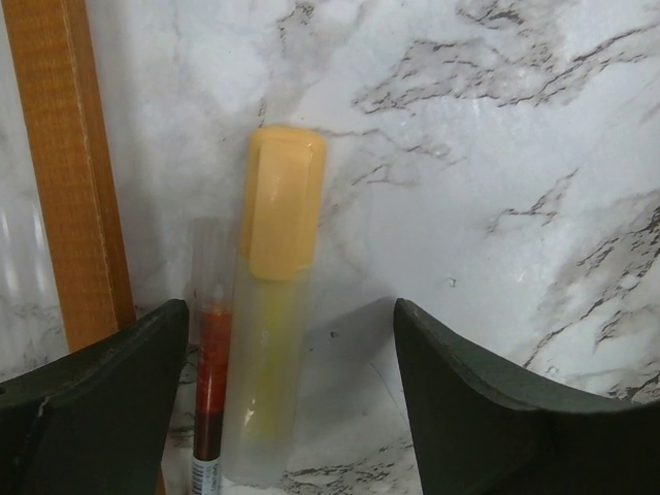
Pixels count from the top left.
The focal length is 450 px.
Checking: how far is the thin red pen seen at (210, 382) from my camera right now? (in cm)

That's 14.2 centimeters.

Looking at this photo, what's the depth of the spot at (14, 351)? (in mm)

Roughly 149 millimeters.

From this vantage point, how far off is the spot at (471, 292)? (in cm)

15.3 centimeters, roughly.

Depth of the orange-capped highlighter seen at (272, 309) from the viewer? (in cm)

13.8 centimeters or so.

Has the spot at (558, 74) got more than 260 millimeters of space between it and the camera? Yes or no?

no

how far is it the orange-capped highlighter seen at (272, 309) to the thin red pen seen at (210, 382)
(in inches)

Just about 1.3 inches.

